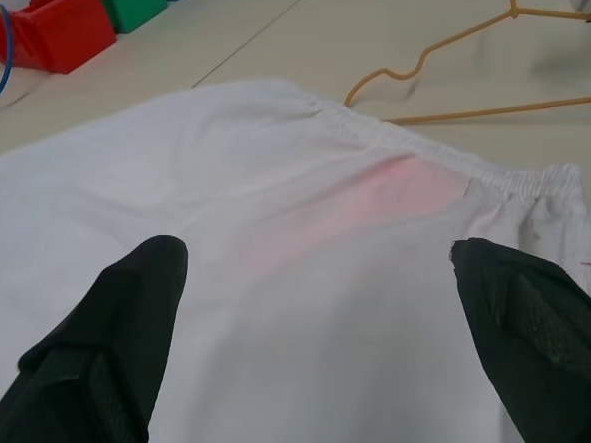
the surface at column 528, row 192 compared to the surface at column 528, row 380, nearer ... The surface at column 528, row 380.
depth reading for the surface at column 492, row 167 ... 25cm.
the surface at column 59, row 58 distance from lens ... 49cm.
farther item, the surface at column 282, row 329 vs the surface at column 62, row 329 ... The surface at column 282, row 329.
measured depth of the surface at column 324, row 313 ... 19cm.
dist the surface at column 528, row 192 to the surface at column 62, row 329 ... 25cm.
